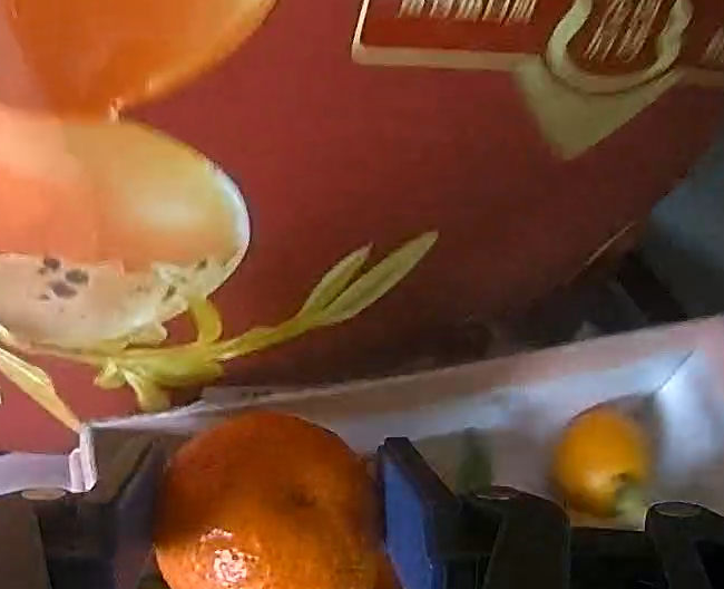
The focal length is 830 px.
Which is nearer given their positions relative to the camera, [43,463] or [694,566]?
[694,566]

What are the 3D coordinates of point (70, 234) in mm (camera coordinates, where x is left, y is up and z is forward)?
(57, 11, 156)

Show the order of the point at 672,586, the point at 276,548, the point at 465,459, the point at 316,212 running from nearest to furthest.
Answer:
the point at 672,586 < the point at 276,548 < the point at 316,212 < the point at 465,459

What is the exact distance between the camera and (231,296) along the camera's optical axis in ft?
0.582

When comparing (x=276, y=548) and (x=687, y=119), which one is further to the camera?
(x=687, y=119)

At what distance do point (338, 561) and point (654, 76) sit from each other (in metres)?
0.122

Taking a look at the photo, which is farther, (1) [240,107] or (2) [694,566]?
(1) [240,107]

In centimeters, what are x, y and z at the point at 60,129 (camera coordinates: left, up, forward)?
(5.3, 2.9, 13.9)

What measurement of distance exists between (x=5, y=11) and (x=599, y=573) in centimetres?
12.0

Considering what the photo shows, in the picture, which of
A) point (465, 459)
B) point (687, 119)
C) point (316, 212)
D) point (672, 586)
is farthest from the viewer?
point (465, 459)

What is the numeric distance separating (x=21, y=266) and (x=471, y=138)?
96 millimetres

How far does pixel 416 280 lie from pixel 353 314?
0.054 ft

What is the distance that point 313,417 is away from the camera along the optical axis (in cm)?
19.4

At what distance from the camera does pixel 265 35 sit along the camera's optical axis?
13.4cm

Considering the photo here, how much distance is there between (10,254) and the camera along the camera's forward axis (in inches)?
6.25

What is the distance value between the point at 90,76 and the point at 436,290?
3.90 inches

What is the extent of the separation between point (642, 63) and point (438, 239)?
0.060 metres

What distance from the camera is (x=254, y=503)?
0.416 feet

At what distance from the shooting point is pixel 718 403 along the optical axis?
0.252 m

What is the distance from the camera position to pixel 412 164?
0.166m

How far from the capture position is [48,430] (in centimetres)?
21.2

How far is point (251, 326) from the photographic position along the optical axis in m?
0.185

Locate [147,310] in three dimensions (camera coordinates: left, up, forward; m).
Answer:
(0.046, -0.004, 0.174)
